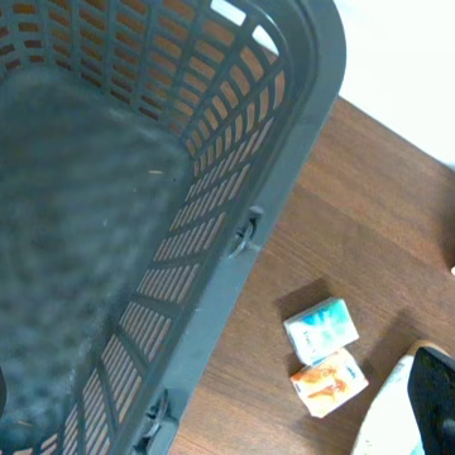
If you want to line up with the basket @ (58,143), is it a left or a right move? left
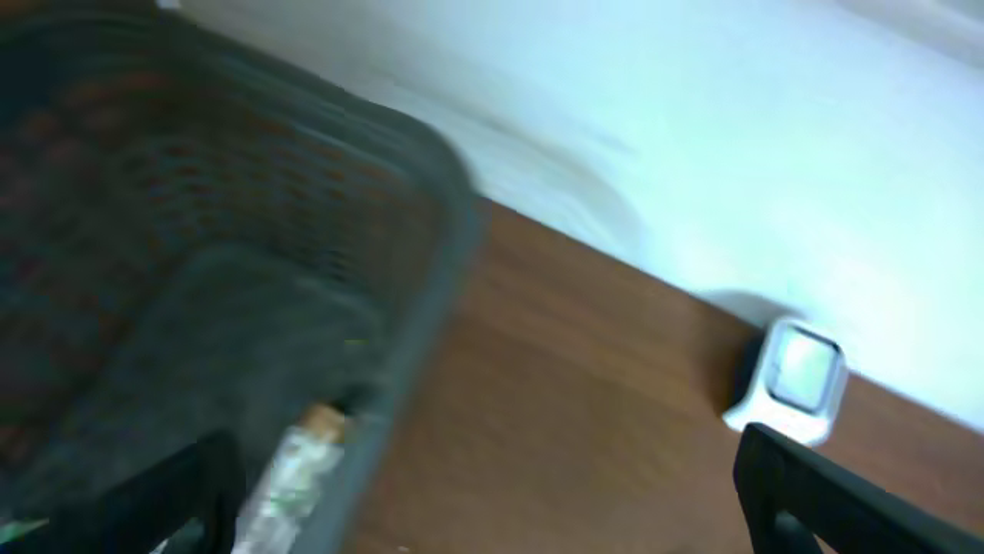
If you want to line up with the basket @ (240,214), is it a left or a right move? left
